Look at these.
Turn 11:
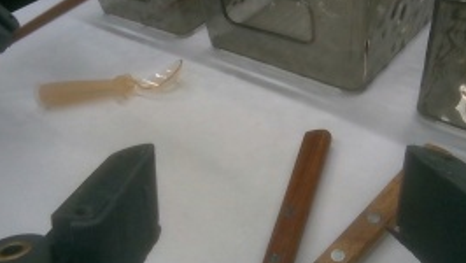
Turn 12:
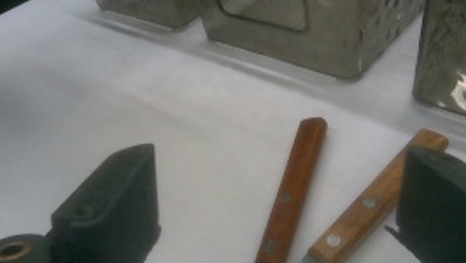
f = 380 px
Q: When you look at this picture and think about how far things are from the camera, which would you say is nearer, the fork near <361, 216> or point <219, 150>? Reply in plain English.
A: That would be the fork near <361, 216>.
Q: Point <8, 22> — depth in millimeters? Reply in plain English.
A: About 480 millimeters from the camera.
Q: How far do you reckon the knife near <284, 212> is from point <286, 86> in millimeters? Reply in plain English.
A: approx 116 millimeters
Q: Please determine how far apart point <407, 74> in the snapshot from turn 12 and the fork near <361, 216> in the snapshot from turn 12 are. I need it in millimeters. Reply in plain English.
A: It comes to 126 millimeters.
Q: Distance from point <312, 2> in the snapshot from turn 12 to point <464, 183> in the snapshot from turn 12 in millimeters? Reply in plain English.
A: I get 183 millimeters.
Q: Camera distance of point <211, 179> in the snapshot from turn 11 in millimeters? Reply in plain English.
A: Close to 229 millimeters.
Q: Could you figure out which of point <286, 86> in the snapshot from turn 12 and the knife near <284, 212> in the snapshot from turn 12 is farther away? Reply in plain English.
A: My answer is point <286, 86> in the snapshot from turn 12.
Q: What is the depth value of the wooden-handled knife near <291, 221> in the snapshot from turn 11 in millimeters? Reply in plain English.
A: 183 millimeters or so.
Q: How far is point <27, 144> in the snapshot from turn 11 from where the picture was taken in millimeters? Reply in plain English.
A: About 291 millimeters from the camera.
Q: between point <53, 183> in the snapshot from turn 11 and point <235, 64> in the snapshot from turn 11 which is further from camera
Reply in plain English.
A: Looks like point <235, 64> in the snapshot from turn 11.
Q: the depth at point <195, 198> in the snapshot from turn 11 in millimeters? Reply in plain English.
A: Its depth is about 221 millimeters.
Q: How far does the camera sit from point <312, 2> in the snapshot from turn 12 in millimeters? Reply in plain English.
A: Roughly 235 millimeters.
